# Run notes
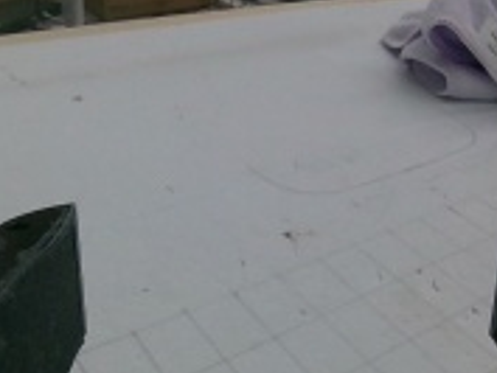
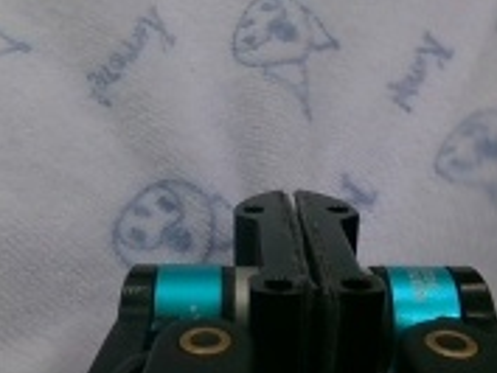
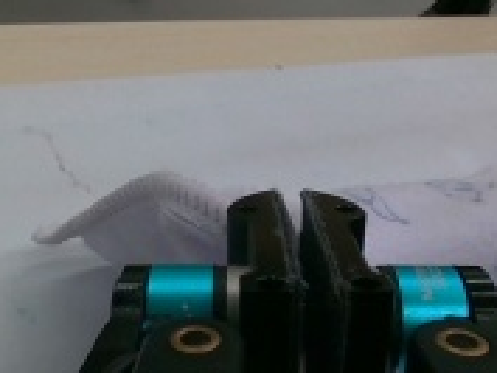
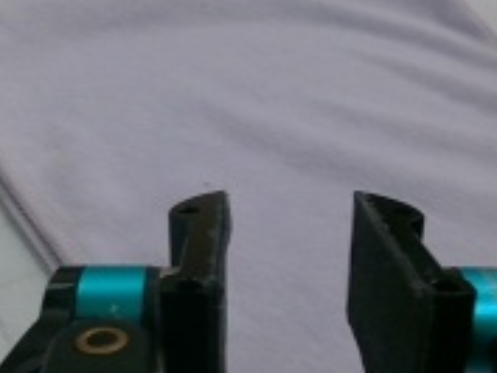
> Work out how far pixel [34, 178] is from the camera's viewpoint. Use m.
It's 0.223 meters away.
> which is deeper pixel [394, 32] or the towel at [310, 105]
Pixel [394, 32], I'd say.
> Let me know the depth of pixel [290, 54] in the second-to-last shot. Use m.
0.364 meters from the camera.
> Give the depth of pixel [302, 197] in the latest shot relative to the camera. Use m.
About 0.253 meters from the camera.
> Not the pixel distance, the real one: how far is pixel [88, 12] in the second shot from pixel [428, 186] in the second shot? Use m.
Looks like 0.092 meters.
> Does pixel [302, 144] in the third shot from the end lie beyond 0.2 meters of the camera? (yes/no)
No.
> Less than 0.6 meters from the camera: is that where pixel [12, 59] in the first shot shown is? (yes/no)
Yes.
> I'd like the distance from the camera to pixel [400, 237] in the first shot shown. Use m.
Roughly 0.254 meters from the viewpoint.
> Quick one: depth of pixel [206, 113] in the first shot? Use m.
It's about 0.333 meters away.
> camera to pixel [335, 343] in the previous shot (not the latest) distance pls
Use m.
Somewhere near 0.081 meters.
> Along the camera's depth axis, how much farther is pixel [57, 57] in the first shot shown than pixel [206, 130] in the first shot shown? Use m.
My estimate is 0.063 meters.
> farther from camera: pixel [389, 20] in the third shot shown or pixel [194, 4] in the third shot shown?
Pixel [194, 4] in the third shot shown is the farther one.
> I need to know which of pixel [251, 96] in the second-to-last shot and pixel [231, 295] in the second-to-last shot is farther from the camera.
Pixel [251, 96] in the second-to-last shot is further.
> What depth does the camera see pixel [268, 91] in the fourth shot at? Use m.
0.315 meters, roughly.
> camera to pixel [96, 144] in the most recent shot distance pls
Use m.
About 0.248 meters from the camera.
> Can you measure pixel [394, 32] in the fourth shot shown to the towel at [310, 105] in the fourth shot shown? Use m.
approx 0.140 meters
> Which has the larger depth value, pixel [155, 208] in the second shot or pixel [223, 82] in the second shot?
That's pixel [223, 82] in the second shot.
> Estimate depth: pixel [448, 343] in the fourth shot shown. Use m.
Depth: 0.074 meters.
